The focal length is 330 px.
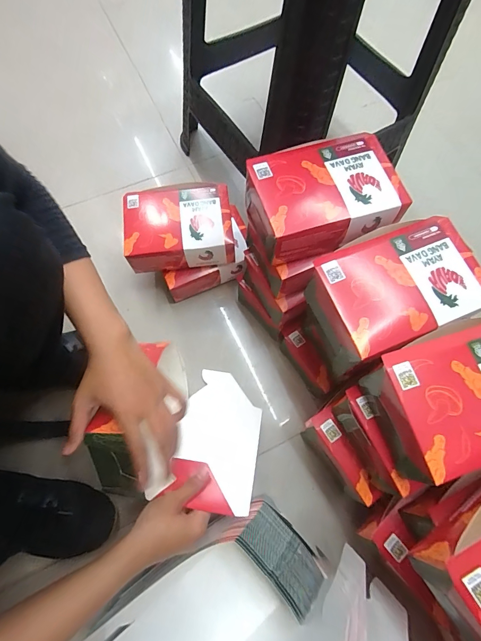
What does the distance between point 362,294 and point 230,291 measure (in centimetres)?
31.2

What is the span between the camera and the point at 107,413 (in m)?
0.352

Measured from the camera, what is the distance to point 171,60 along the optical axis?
100.0 centimetres

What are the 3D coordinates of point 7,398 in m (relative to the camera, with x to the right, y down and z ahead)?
(-0.345, 0.116, 0.484)

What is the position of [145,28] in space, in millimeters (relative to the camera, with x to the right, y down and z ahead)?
(-286, -882, 989)

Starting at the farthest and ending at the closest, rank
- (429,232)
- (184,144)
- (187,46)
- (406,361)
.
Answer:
(184,144)
(187,46)
(429,232)
(406,361)

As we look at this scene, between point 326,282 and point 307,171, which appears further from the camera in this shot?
point 307,171

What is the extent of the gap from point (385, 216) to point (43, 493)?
0.587 metres

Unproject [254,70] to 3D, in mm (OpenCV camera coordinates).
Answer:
(32, -564, 740)

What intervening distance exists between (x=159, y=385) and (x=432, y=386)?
280mm

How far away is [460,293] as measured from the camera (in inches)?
13.74

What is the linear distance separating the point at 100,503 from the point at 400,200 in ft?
1.885

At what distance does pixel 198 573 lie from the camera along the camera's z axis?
457mm

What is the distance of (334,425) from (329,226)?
247mm

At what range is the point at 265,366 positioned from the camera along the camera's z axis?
59.5 cm

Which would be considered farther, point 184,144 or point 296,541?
point 184,144

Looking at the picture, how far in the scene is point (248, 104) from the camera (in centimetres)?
82.4

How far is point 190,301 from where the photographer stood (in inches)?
24.31

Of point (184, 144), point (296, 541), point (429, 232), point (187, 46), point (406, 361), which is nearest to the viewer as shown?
point (406, 361)

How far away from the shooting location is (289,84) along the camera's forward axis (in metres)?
0.423

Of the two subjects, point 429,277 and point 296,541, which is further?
point 296,541

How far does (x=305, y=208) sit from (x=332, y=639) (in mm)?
490

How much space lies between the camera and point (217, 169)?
0.740 m
